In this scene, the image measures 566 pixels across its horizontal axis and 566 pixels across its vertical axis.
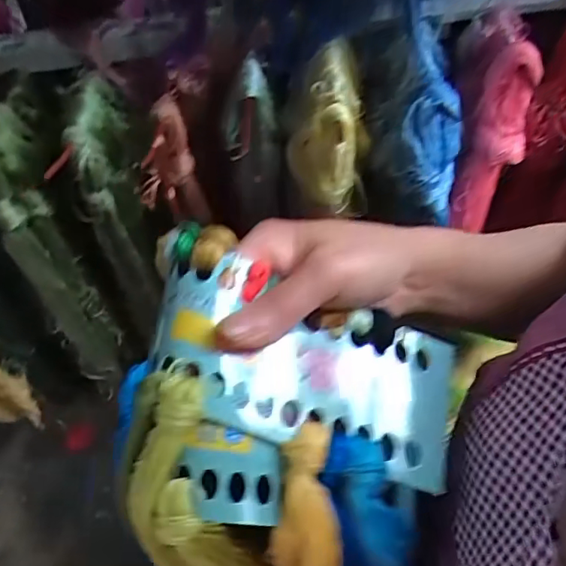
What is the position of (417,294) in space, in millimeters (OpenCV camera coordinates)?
(80, 7, 327)

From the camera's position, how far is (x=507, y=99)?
24.21 inches

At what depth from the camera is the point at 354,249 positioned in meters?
0.289

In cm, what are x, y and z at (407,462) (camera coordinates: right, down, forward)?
(6.2, 8.9, 27.4)

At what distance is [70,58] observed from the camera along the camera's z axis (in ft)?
2.156

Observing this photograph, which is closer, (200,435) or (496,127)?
(200,435)

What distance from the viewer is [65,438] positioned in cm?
136.2

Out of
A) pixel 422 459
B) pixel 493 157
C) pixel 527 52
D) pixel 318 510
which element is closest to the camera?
pixel 318 510

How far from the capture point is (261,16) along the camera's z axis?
2.120 ft

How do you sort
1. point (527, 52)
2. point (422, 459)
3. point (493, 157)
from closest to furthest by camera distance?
1. point (422, 459)
2. point (527, 52)
3. point (493, 157)

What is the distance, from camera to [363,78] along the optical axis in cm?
65.6

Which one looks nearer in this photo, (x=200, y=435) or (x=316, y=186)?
(x=200, y=435)

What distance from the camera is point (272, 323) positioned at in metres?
0.271

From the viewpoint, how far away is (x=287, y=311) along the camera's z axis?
276 millimetres

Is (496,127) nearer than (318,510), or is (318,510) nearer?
(318,510)

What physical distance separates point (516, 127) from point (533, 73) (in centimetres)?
6.0

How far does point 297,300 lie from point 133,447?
0.105 metres

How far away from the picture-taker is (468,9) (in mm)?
624

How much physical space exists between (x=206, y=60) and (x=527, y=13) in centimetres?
37.6

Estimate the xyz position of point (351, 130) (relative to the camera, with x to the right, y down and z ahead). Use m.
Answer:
(0.070, -0.156, 0.563)

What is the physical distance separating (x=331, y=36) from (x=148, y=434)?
0.521m

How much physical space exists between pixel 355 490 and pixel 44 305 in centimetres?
63.0

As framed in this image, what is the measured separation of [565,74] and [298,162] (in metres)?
0.329
